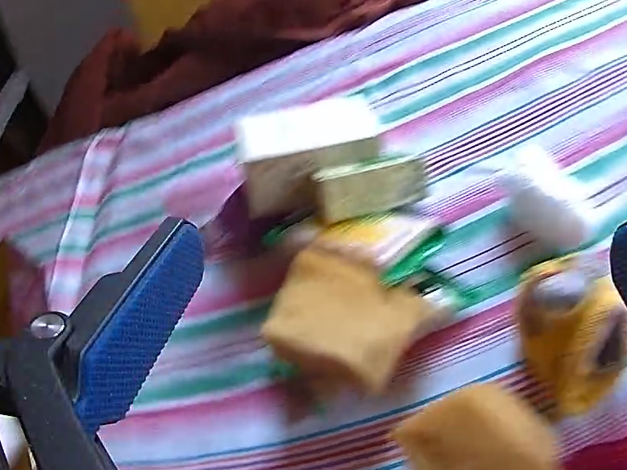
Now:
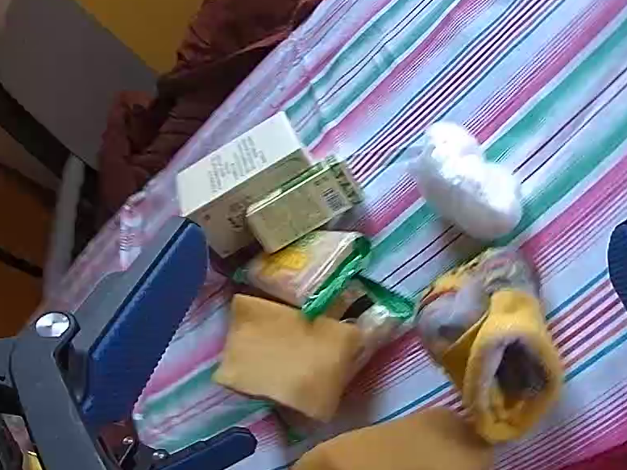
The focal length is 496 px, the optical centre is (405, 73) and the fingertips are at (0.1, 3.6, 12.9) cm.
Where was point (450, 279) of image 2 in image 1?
[551, 267]
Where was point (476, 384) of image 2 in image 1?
[579, 354]
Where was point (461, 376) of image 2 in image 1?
[564, 345]
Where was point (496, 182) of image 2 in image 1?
[585, 202]
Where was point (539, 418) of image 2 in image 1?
[602, 398]
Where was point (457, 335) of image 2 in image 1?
[575, 305]
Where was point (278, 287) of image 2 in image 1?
[350, 252]
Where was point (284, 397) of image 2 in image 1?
[352, 356]
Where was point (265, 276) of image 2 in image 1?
[326, 242]
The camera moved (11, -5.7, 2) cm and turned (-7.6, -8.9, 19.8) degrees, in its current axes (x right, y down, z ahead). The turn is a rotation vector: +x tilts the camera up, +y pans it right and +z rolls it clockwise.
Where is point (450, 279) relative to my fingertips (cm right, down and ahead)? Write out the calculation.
Match in image 1: (551, 267)
Lens distortion: too large to triangulate
Depth ≈ 19.6 cm
Right of the camera ≈ 1.9 cm
Down from the camera ≈ 8.7 cm
From the fingertips = (right, down, depth) - fingertips = (1.9, 8.7, 19.6) - (0.1, 3.6, 12.9) = (1.8, 5.1, 6.7) cm
Between the fingers? no
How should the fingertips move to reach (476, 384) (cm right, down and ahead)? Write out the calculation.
Match in image 1: (579, 354)
Lens distortion: too large to triangulate
Depth ≈ 15.5 cm
Right of the camera ≈ 2.6 cm
Down from the camera ≈ 11.4 cm
From the fingertips = (right, down, depth) - fingertips = (2.6, 11.4, 15.5) - (0.1, 3.6, 12.9) = (2.5, 7.8, 2.6) cm
Between the fingers? no
